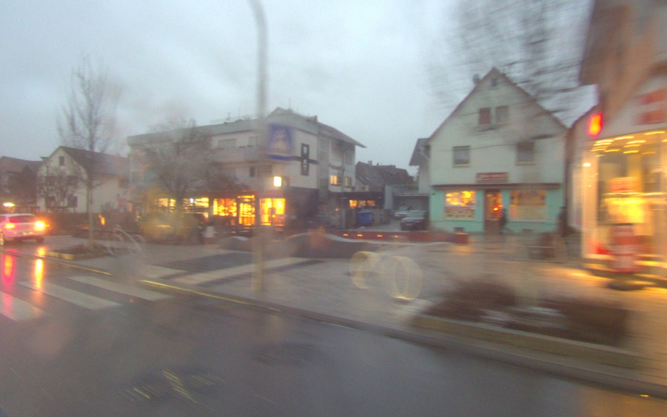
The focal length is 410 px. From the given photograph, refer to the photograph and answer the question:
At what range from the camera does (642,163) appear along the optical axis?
31.0ft

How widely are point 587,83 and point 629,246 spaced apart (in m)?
5.94

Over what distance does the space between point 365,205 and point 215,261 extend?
117ft

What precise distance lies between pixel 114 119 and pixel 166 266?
651 centimetres

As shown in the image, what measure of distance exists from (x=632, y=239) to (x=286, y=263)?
7.58 metres

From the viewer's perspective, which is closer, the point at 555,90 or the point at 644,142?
the point at 555,90

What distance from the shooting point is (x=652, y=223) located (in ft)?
29.2

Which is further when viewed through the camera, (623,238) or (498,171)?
(498,171)

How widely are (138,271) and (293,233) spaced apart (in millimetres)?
15315

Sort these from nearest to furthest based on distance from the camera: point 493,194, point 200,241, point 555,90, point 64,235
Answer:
point 555,90 → point 200,241 → point 64,235 → point 493,194

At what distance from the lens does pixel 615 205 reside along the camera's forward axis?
935 cm

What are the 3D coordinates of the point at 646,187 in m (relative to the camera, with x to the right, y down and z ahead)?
(6.73, -0.45, 9.27)

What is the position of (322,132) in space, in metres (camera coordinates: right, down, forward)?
(-0.23, -1.48, 8.20)

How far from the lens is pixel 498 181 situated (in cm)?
2793

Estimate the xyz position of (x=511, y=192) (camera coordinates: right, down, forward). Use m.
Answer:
(11.74, -1.06, 27.83)

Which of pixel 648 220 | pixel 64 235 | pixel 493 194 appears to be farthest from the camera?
pixel 493 194

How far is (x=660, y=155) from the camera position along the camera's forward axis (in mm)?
9335

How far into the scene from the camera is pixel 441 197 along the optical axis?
29.6 metres

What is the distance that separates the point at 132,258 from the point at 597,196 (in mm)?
13551

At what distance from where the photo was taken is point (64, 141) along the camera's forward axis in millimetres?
13867

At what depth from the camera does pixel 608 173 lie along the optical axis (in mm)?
9641

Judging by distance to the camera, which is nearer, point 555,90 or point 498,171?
point 555,90

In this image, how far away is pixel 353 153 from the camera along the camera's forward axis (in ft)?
171
